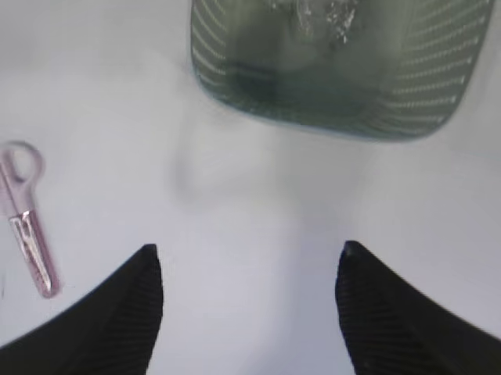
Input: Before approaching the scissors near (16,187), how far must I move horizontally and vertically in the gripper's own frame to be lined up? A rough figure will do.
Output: Left: 173 millimetres; down: 59 millimetres.
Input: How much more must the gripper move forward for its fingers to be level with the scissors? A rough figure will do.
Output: 168 millimetres.
